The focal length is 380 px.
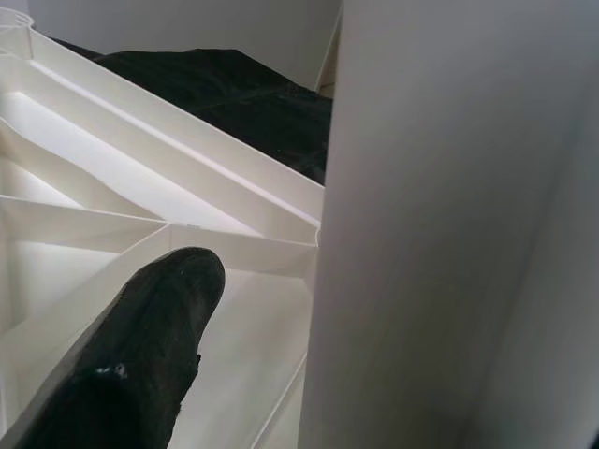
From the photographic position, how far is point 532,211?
0.260ft

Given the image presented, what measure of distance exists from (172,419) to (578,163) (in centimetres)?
9.2

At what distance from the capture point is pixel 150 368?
62mm

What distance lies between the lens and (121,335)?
0.061m

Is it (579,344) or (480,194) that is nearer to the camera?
(579,344)

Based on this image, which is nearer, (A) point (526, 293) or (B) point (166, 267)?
(A) point (526, 293)

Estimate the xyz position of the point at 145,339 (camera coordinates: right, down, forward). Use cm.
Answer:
(-2.5, 2.0, 6.3)

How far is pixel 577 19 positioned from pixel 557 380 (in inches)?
2.59

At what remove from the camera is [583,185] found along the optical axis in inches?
2.46

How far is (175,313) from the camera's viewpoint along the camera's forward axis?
0.072 m

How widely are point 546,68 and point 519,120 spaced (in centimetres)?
1.1

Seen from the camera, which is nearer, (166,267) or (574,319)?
(574,319)

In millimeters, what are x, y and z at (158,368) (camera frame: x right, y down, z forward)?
(-24, 26, 64)

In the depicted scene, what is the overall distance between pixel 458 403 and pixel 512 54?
7.0cm

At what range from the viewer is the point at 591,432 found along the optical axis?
0.193 feet

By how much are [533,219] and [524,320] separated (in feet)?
0.101

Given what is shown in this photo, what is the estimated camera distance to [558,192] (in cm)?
7.6

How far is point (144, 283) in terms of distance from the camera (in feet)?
0.237

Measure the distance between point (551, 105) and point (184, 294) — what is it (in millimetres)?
84

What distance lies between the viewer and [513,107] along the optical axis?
0.080 metres

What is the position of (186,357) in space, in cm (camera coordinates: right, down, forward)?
(-2.2, 2.7, 7.4)
